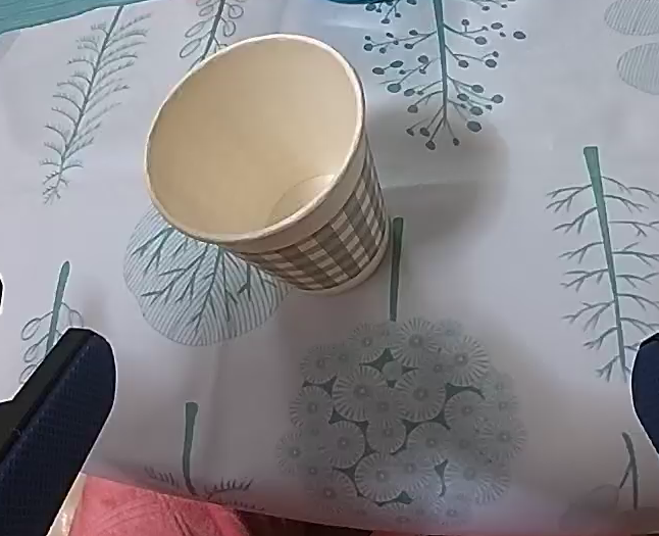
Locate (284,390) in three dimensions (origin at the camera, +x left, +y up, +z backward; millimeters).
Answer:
(19, -50, -251)

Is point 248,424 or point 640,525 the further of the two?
point 248,424

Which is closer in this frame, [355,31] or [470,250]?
[470,250]

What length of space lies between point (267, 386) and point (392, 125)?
13.0 cm

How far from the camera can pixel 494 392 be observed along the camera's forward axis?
0.739ft

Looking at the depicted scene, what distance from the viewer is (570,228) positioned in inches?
9.38

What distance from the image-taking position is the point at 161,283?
0.289 meters

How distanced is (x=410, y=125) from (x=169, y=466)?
0.186m

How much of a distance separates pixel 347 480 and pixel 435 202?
120 mm

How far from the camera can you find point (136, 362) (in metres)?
0.277

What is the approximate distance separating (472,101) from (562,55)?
50 mm

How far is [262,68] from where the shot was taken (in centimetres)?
21.0

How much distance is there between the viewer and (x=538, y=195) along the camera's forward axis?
0.248 m

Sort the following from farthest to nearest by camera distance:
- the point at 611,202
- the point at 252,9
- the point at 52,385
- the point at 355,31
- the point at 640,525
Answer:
1. the point at 252,9
2. the point at 355,31
3. the point at 611,202
4. the point at 640,525
5. the point at 52,385

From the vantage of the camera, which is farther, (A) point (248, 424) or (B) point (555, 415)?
(A) point (248, 424)

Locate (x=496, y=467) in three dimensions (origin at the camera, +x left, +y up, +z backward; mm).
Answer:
(-59, -74, -215)

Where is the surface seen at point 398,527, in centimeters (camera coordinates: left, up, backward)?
(-2.4, -9.9, -22.2)

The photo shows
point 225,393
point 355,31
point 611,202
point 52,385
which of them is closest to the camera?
point 52,385

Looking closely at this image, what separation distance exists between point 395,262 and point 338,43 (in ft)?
0.425

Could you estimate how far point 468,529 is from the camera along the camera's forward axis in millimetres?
213

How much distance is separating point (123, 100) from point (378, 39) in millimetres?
155

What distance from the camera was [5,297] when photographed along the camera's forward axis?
31.8 centimetres

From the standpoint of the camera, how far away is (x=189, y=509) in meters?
0.350
